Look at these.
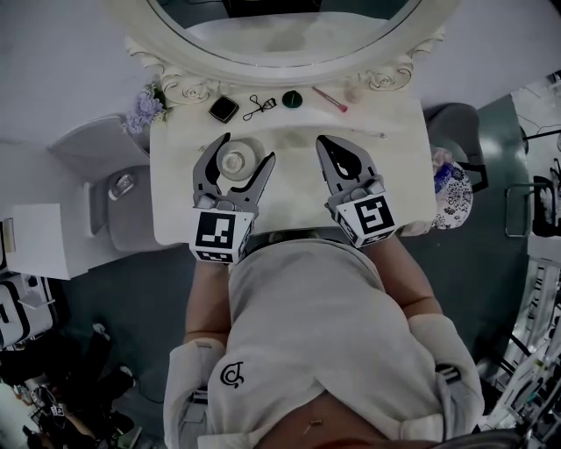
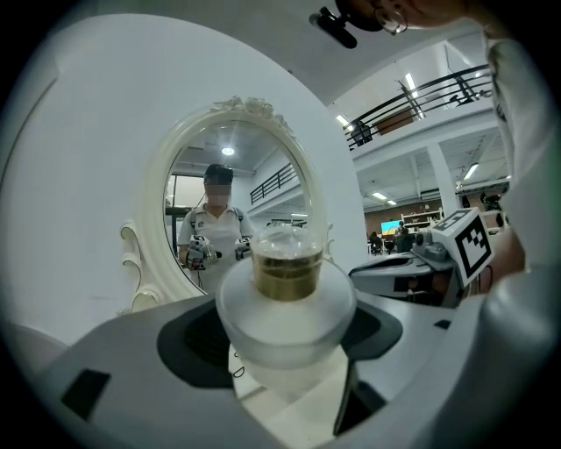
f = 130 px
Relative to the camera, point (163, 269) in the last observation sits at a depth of 7.4 in.
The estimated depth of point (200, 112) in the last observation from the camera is 9.7 in.
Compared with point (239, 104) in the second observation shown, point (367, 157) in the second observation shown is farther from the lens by 73.0 in.
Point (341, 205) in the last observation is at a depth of 23.6 in.
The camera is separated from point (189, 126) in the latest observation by 9.3 in.
